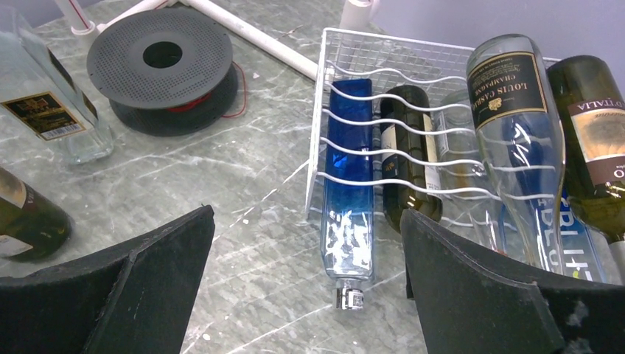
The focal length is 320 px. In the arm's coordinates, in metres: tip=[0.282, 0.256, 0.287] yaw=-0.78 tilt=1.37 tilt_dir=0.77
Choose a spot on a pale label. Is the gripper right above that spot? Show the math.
Pale label: pixel (431, 177)
Where the gripper would land: (295, 298)
Gap right in the picture ≈ 0.162 m
Gap up in the picture ≈ 0.133 m
Picture right, in the arm's axes = (cos(yaw), sin(yaw)) = (cos(-0.78), sin(-0.78)) = (0.711, -0.703)
Picture up, in the arm's axes = (-sin(yaw), cos(yaw)) = (0.703, 0.711)
Move = gap right × picture right + gap up × picture up = 0.162 × (0.711, -0.703) + 0.133 × (0.703, 0.711) = (0.209, -0.019) m
Goal = tip + move = (0.282, 0.256) + (0.209, -0.019) = (0.491, 0.237) m
Distance to move = √(0.209² + (-0.019)²) = 0.210 m
Lined up (within 0.02 m)? 0.210 ≥ 0.02, so no
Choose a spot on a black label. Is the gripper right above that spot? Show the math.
Black label: pixel (508, 88)
Where the gripper would land: (295, 298)
Gap right in the picture ≈ 0.220 m
Gap up in the picture ≈ 0.193 m
Picture right, in the arm's axes = (cos(yaw), sin(yaw)) = (cos(-0.78), sin(-0.78)) = (0.711, -0.703)
Picture up, in the arm's axes = (-sin(yaw), cos(yaw)) = (0.703, 0.711)
Move = gap right × picture right + gap up × picture up = 0.220 × (0.711, -0.703) + 0.193 × (0.703, 0.711) = (0.292, -0.017) m
Goal = tip + move = (0.282, 0.256) + (0.292, -0.017) = (0.574, 0.239) m
Distance to move = √(0.292² + (-0.017)²) = 0.292 m
Lined up (within 0.02 m)? 0.292 ≥ 0.02, so no
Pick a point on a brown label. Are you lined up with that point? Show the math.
Brown label: pixel (597, 140)
Where the gripper would land: (295, 298)
Gap right in the picture ≈ 0.308 m
Gap up in the picture ≈ 0.137 m
Picture right, in the arm's axes = (cos(yaw), sin(yaw)) = (cos(-0.78), sin(-0.78)) = (0.711, -0.703)
Picture up, in the arm's axes = (-sin(yaw), cos(yaw)) = (0.703, 0.711)
Move = gap right × picture right + gap up × picture up = 0.308 × (0.711, -0.703) + 0.137 × (0.703, 0.711) = (0.315, -0.119) m
Goal = tip + move = (0.282, 0.256) + (0.315, -0.119) = (0.597, 0.137) m
Distance to move = √(0.315² + (-0.119)²) = 0.337 m
Lined up (within 0.02 m)? 0.337 ≥ 0.02, so no
